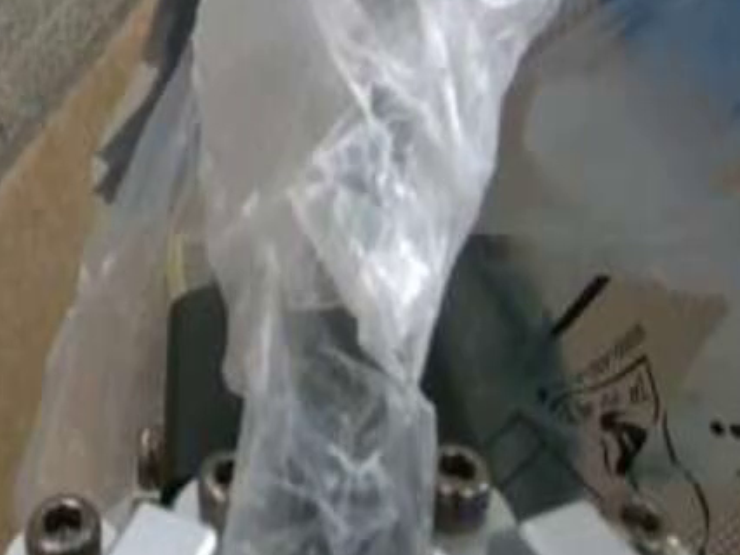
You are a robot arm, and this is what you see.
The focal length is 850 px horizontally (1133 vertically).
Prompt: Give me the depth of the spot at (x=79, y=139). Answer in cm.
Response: The spot at (x=79, y=139) sits about 62.3 centimetres away.

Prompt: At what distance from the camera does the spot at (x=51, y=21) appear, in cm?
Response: Roughly 64.9 centimetres.

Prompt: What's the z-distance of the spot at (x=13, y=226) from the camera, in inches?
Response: It's 22.2 inches away.

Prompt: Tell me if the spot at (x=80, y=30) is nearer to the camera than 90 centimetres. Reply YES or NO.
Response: YES

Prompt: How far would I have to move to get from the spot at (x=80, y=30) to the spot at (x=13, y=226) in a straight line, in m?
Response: Looks like 0.163 metres.

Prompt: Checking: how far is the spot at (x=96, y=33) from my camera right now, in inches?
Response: The spot at (x=96, y=33) sits about 26.6 inches away.

